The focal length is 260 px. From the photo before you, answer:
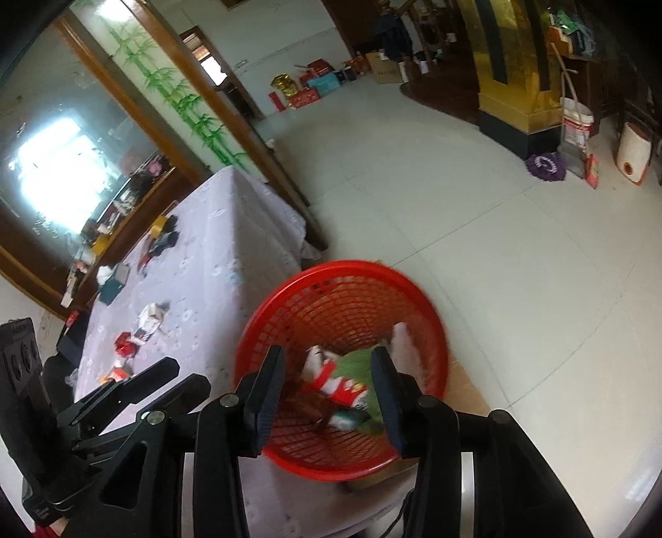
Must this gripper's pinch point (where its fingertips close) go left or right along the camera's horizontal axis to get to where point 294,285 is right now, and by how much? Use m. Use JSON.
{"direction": "left", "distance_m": 0.035}

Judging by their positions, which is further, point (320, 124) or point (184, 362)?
point (320, 124)

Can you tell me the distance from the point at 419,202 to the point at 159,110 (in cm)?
135.7

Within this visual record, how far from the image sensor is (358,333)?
316 mm

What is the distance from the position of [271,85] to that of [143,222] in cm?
365.0

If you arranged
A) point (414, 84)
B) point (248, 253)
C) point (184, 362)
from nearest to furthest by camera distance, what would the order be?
1. point (184, 362)
2. point (248, 253)
3. point (414, 84)

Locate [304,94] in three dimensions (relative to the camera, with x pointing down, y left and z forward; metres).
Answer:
(-2.844, 0.322, 2.980)

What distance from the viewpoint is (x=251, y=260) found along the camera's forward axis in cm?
43.3

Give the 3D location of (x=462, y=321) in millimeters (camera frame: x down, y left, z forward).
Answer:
(142, -539, 898)

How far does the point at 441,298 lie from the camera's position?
0.984m

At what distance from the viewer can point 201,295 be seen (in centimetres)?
38.7

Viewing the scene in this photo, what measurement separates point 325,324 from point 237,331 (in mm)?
113

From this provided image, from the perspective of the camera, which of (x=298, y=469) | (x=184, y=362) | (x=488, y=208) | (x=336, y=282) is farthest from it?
(x=488, y=208)

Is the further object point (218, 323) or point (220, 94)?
point (220, 94)

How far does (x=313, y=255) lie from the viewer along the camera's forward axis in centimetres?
123.4

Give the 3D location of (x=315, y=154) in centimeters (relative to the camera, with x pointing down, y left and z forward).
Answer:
(-116.5, 10.0, 203.1)

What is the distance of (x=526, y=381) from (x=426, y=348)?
84.9cm

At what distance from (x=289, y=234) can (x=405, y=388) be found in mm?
752

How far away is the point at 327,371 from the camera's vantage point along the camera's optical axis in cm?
27.8

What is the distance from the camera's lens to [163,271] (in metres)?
0.518

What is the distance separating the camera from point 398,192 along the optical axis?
137.9cm

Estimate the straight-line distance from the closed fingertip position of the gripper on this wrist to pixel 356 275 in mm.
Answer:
137

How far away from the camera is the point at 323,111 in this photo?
2.590 m

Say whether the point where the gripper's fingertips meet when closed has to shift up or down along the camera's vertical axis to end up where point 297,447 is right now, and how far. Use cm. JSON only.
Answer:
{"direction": "down", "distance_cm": 11.8}

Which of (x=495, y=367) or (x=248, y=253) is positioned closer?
(x=248, y=253)

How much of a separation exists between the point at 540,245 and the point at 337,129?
2.062 meters

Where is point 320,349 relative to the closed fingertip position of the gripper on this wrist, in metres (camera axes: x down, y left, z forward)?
(0.043, 0.009, 0.181)
